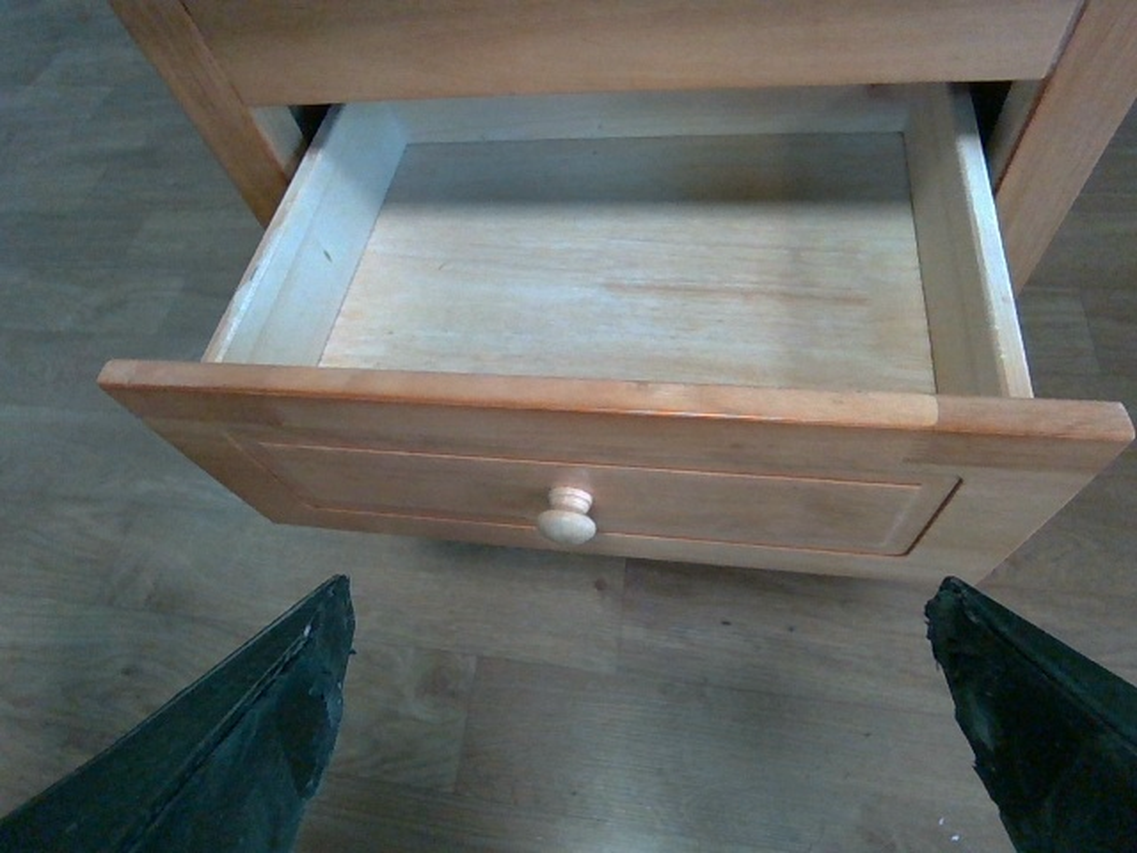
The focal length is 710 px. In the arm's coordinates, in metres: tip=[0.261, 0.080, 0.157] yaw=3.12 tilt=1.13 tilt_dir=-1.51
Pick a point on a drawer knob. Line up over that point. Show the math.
Drawer knob: at (565, 525)
Going straight down, the gripper lands at: (688, 848)
Offset right in the picture ≈ -0.036 m
Offset up in the picture ≈ 0.095 m
Picture right, in the arm's axes = (cos(yaw), sin(yaw)) = (cos(3.12), sin(3.12)) = (-1.000, 0.022)
Picture up, in the arm's axes = (-sin(yaw), cos(yaw)) = (-0.022, -1.000)
Move = offset right × picture right + offset up × picture up = -0.036 × (-1.000, 0.022) + 0.095 × (-0.022, -1.000) = (0.034, -0.096) m
Goal = tip + move = (0.261, 0.080) + (0.034, -0.096) = (0.295, -0.016) m
Distance to move = √(0.034² + (-0.096)²) = 0.102 m
Lined up before moving (within 0.02 m)? 0.102 ≥ 0.02, so no
